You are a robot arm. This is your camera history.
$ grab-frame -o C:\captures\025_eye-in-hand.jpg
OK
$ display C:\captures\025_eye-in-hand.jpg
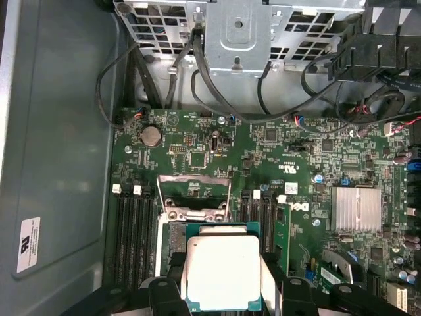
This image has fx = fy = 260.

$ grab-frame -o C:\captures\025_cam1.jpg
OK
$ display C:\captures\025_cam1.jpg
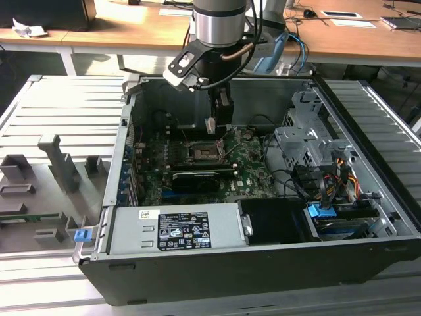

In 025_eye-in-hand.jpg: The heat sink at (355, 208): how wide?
47mm
